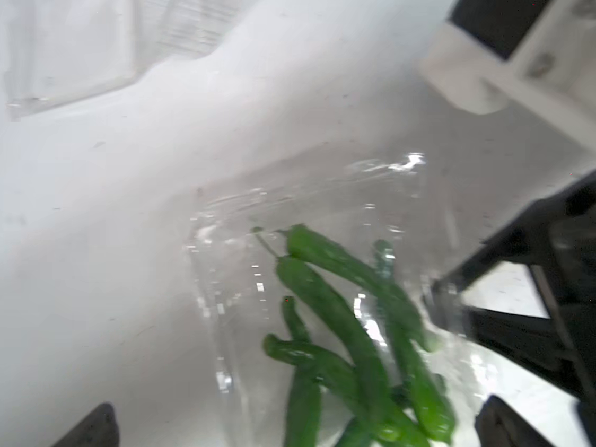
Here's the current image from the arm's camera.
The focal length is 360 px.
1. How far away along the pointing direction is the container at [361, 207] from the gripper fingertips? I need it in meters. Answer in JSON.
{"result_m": 0.176}
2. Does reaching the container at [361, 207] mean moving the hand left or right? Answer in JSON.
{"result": "right"}
